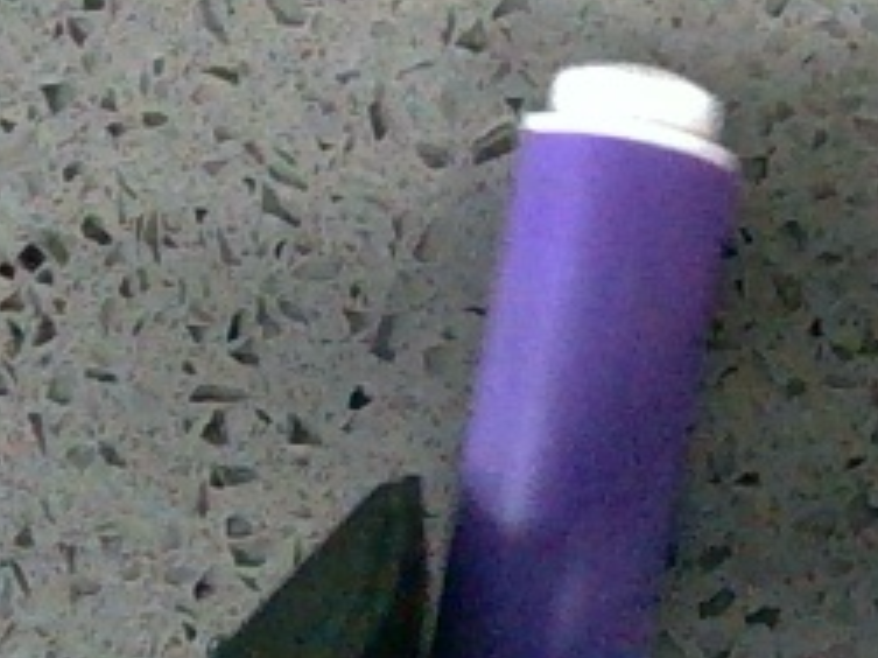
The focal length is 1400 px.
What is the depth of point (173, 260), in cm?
10.9
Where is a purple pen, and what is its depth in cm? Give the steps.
Location: (620, 211)
Endpoints: (449, 558), (656, 596)
Apparent size = sqrt((656 - 449)^2 + (596 - 558)^2) = 210 px
Real size: about 1.4 cm
Distance = focal length * real size / apparent size = 1400 * 1.4 / 210 = 9.3 cm
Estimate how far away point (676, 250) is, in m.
0.092
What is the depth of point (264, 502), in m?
0.107
